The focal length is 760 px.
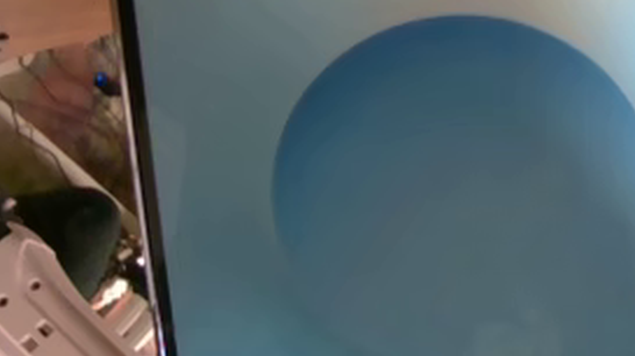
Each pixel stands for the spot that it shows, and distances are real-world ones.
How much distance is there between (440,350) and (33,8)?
2.129ft

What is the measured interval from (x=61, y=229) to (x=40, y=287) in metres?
1.582

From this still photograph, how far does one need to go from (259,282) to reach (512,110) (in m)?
0.035

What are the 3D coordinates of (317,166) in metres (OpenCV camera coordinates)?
(0.000, -0.001, 0.083)

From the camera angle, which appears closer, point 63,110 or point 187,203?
point 187,203

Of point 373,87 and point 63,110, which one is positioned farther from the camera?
point 63,110

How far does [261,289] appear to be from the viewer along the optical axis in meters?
0.089

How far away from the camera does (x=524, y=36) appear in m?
0.073

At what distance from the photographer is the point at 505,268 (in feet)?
0.274

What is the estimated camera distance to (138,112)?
0.276 ft

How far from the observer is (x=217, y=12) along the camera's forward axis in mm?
79

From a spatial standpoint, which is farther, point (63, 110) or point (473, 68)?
point (63, 110)

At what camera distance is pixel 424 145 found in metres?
0.080

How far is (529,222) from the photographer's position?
0.081 meters

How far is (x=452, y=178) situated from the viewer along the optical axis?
3.17 inches

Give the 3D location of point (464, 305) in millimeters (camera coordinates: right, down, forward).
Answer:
(17, 15, 86)

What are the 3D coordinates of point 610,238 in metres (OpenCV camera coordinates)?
(0.032, 0.007, 0.080)

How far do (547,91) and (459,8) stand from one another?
0.50 inches

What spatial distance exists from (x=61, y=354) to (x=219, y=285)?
40.6cm

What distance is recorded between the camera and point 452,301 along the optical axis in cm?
8.6

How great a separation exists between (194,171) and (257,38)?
0.054ft
